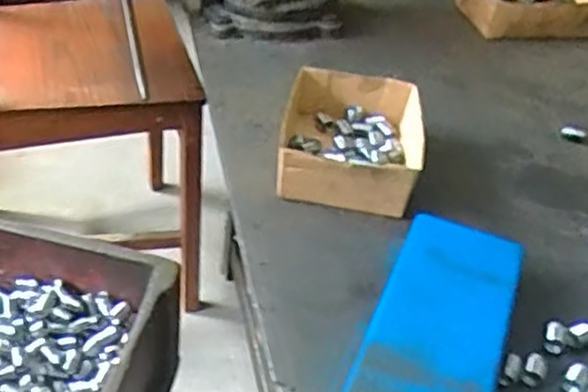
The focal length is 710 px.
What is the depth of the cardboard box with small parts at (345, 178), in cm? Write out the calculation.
Endpoints: (279, 132), (425, 156)
Real size ≈ 14.2 cm
Apparent size = sqrt((425 - 279)^2 + (156 - 132)^2) = 148 px
Depth = focal length * real size / apparent size = 710 * 14.2 / 148 = 68.1 cm
